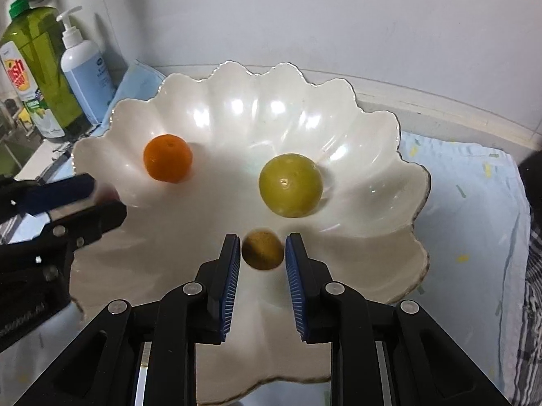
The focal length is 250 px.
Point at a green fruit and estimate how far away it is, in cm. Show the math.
Pixel: (290, 185)
Opposite edges: (258, 185), (323, 185)
Apparent size = 323 − 258 = 65 px
Actual size ≈ 4.8 cm
Depth = focal length × actual size / apparent size = 250 × 4.8 / 65 = 18.5 cm
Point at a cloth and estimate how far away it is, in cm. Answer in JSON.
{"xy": [472, 198], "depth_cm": 18.4}
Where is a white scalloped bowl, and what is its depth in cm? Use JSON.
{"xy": [361, 137], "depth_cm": 19.8}
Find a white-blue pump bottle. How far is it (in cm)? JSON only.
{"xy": [83, 72], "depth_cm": 24.6}
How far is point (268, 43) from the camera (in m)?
0.241
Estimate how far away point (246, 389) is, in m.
0.079
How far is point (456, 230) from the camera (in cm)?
17.3
